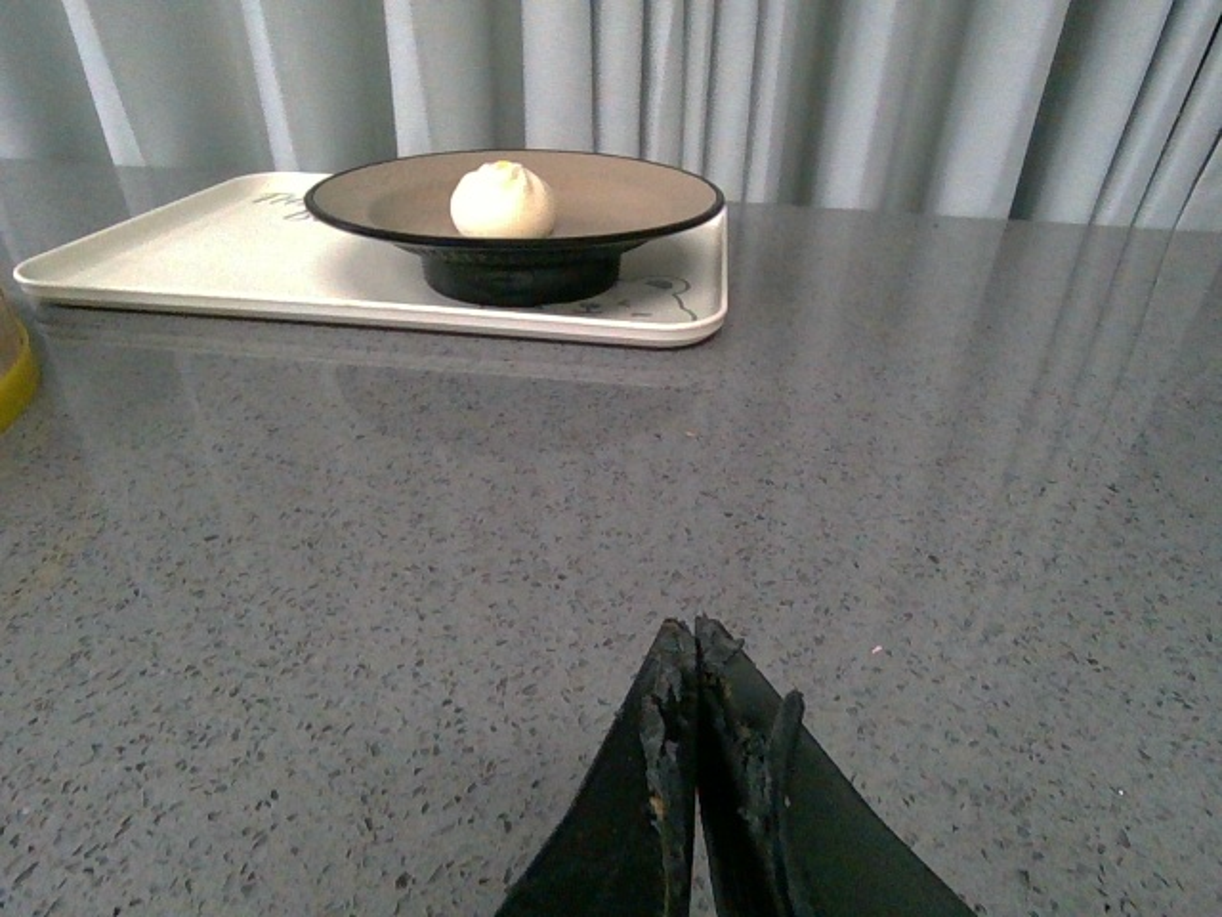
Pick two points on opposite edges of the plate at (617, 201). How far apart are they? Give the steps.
Real span ≈ 16.7 cm
Edges: (338, 228), (690, 228)
Span in pixels = 690 - 338 = 352 px
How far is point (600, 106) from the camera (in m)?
0.605
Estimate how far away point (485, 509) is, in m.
0.256
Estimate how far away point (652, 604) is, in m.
0.219
